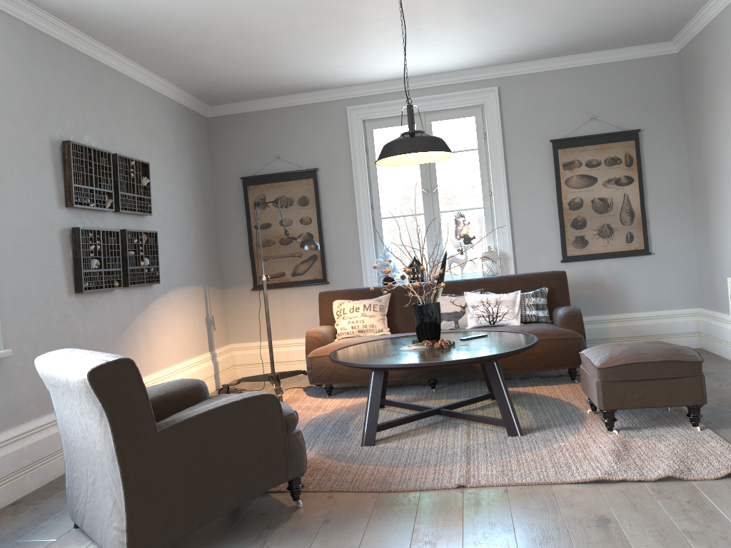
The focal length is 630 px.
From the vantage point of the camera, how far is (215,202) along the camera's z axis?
6.38m

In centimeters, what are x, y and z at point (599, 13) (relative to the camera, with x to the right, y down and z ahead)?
(175, -192, 475)

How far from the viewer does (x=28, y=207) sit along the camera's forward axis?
3620 mm

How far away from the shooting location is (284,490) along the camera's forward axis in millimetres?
2999

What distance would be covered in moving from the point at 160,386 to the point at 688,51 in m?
5.05

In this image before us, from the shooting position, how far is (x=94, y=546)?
2578mm

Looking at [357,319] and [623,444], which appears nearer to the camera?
[623,444]

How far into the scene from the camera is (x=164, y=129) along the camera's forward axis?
17.8 ft

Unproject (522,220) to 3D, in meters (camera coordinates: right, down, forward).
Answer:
(1.46, -0.47, 5.92)

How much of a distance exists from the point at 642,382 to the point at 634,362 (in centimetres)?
12

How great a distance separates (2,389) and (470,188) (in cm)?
421

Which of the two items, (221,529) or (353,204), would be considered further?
(353,204)

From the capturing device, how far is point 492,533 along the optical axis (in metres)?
2.36

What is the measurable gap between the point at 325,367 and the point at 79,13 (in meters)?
2.92

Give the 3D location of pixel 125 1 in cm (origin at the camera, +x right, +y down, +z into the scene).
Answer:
(-143, -160, 379)

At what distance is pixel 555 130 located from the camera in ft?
19.2

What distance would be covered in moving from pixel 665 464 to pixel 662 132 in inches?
150

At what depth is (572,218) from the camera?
19.0 feet

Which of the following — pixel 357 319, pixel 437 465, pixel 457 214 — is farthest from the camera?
pixel 457 214

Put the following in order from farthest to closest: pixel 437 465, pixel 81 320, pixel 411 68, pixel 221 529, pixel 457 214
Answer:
pixel 457 214, pixel 411 68, pixel 81 320, pixel 437 465, pixel 221 529

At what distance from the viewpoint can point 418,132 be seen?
3.90 metres

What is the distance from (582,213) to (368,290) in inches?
82.3
